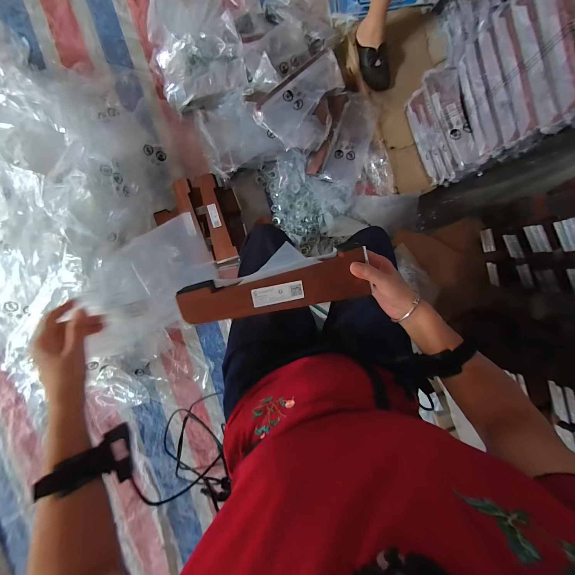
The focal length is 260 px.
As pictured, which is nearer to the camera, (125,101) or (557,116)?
(557,116)

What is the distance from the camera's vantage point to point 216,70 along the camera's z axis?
0.883 meters

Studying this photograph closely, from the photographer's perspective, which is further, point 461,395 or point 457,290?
point 457,290

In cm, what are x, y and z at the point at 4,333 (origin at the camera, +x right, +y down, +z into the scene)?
(-89.4, 14.4, 81.6)

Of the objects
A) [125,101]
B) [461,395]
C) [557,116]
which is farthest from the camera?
[125,101]

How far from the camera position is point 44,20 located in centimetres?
90.2

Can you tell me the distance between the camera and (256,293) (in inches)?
15.87

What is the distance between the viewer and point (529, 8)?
545 millimetres

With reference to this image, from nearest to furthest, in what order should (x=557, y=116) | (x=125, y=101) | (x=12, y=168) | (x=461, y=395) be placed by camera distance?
(x=461, y=395), (x=557, y=116), (x=12, y=168), (x=125, y=101)

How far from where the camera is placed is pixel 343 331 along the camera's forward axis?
541 millimetres

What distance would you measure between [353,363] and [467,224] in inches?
30.62

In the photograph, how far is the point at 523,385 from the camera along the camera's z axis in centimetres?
58.7

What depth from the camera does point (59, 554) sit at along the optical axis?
0.896 ft

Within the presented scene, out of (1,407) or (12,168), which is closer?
(12,168)

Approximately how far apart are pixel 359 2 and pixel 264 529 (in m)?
1.331

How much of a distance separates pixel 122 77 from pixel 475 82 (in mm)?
1087

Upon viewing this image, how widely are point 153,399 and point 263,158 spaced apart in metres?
0.977

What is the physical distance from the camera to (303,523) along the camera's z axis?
192 millimetres

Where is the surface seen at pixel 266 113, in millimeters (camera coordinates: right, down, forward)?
(-67, -545, 809)

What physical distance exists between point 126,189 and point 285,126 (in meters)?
0.541

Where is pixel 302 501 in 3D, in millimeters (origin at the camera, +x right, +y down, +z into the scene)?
(12, 168, 204)

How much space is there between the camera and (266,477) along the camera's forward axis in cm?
23.0

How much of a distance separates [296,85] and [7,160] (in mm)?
882
